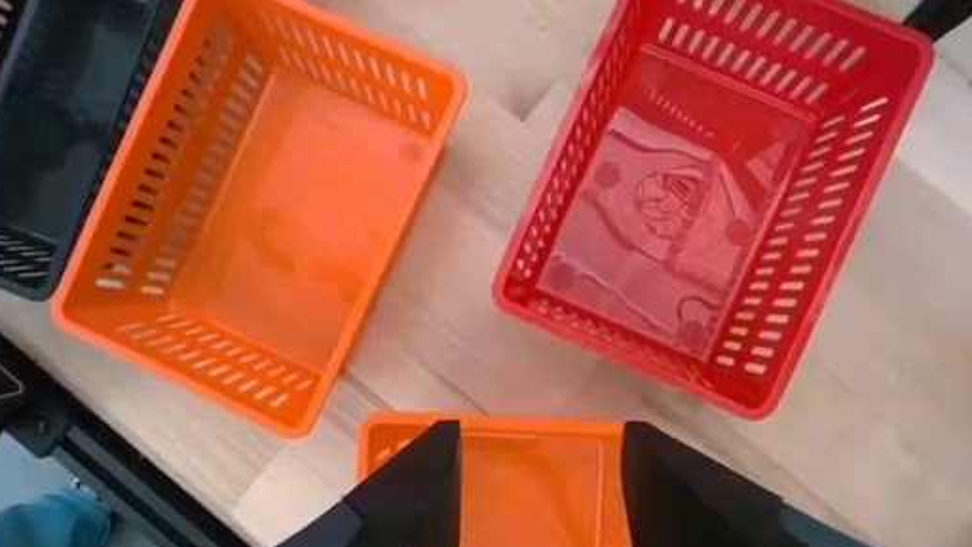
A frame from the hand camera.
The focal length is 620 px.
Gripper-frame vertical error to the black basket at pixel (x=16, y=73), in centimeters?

7.4 centimeters up

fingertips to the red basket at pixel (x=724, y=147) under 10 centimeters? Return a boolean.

false

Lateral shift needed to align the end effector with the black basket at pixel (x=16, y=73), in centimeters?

23.7 centimeters left

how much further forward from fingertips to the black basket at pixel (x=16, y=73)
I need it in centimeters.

around 22.1 centimeters

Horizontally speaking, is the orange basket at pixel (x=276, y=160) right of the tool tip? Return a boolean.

false

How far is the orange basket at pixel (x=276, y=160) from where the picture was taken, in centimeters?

around 28.6 centimeters

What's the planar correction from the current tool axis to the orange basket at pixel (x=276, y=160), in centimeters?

11.0 centimeters left; 3.4 centimeters up

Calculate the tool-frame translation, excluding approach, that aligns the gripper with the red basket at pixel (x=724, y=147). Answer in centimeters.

9.6 centimeters right; 4.1 centimeters up

